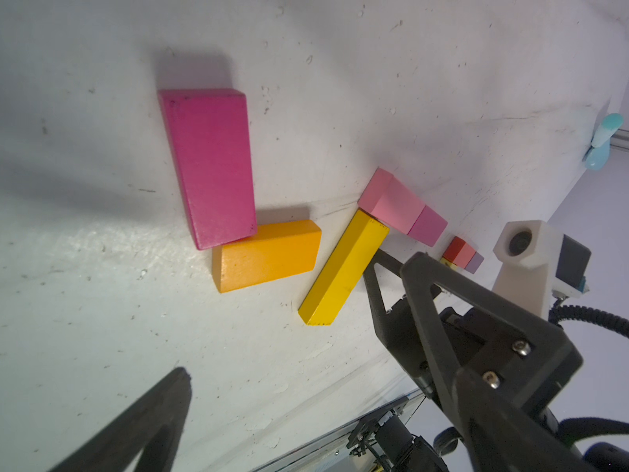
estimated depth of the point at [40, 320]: 11.5 cm
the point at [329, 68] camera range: 13.0 cm
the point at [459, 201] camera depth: 28.5 cm
